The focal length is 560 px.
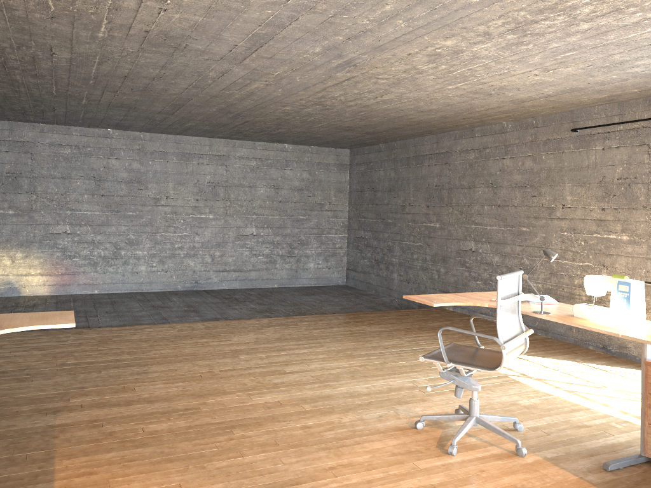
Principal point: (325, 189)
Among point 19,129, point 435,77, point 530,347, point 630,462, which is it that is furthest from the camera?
point 19,129

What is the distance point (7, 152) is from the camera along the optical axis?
832cm

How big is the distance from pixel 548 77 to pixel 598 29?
126cm

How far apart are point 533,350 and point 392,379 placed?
1912mm

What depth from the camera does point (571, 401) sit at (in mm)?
4126

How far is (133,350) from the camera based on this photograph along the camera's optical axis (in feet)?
17.0

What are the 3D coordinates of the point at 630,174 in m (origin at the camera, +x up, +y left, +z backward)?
(0.15, -2.97, -5.46)

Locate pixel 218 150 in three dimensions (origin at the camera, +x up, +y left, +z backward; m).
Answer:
(0.68, 1.85, -9.68)

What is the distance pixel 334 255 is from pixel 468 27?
7.51m

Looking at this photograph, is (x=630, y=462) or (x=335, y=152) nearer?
(x=630, y=462)

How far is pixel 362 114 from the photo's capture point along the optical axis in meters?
6.77

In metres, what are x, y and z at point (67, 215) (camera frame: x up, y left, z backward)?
(-0.40, 3.98, -8.65)

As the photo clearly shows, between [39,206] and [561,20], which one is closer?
[561,20]

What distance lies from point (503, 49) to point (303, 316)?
4304mm

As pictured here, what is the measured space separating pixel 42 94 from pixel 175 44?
287 centimetres

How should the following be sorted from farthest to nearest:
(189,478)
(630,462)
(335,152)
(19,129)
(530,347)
(335,152) > (19,129) > (530,347) > (630,462) > (189,478)

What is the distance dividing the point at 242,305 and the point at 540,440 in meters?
5.39

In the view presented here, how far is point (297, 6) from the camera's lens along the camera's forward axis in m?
3.23

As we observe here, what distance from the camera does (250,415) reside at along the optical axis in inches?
143

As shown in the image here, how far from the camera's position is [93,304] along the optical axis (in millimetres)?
7844

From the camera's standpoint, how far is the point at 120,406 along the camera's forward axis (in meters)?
3.73

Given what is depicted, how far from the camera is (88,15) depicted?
3493 millimetres

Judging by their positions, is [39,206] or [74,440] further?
[39,206]
